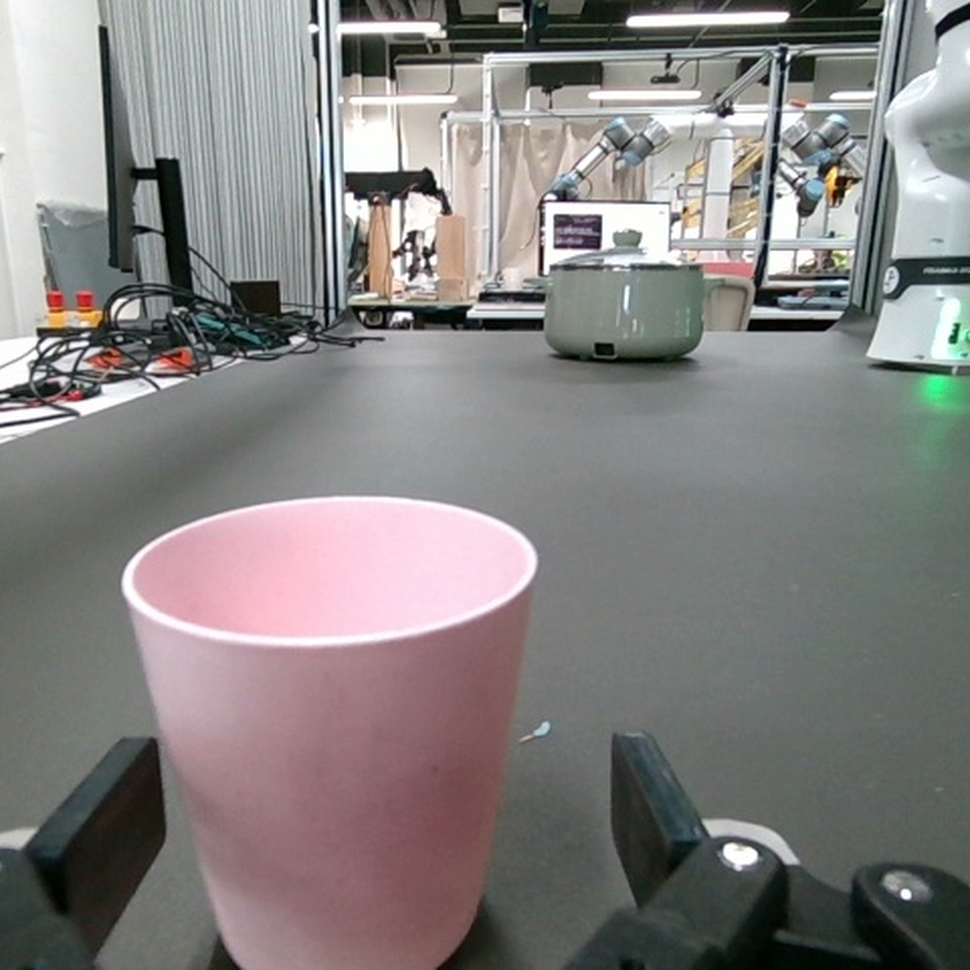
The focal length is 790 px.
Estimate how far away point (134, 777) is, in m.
0.139
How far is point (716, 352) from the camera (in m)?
1.291
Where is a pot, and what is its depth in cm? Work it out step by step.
Location: (621, 304)
Opposite edges: (546, 304), (704, 304)
Span in pixels = 704 - 546 = 158 px
Physical span ~ 23.5 cm
Depth = focal length * physical span / span in pixels = 790 * 23.5 / 158 = 117.5 cm
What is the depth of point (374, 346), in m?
1.454
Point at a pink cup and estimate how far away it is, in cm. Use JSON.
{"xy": [334, 641], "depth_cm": 11.0}
